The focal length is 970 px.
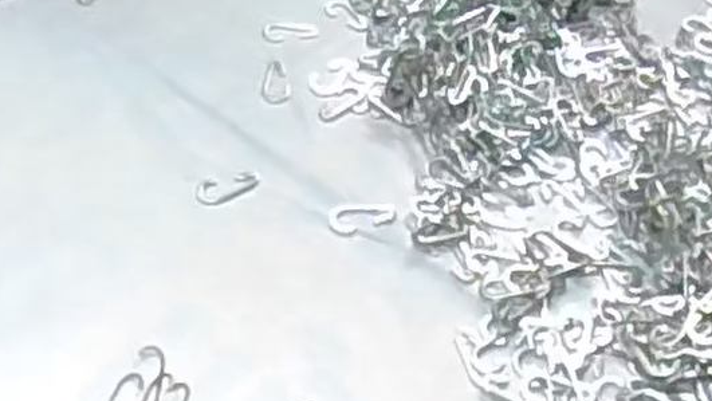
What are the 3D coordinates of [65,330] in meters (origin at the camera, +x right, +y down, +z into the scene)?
(-0.147, 0.066, 0.498)

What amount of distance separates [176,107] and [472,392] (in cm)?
26.3

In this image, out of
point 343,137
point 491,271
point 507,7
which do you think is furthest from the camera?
point 507,7

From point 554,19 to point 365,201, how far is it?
0.690 ft

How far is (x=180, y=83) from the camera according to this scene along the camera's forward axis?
628 mm

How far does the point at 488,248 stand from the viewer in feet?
1.77

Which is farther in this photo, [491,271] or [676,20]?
[676,20]

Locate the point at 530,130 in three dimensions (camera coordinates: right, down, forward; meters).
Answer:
(0.108, -0.043, 0.595)

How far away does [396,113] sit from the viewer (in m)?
0.61

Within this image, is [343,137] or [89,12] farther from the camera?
[89,12]

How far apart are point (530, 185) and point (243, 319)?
0.630ft

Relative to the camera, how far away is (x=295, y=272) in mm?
524

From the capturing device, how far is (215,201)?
560 millimetres

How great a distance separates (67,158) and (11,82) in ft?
0.27

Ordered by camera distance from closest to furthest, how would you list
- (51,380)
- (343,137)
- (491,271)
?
(51,380) → (491,271) → (343,137)

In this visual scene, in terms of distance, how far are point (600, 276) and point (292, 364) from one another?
177mm

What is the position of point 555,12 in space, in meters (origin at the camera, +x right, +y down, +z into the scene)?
(0.139, -0.131, 0.665)

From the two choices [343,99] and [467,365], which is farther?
[343,99]

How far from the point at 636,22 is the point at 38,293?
44.4cm

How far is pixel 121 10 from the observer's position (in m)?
0.68

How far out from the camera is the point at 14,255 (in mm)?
525

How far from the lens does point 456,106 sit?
60.3 cm

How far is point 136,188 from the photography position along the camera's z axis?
0.56m
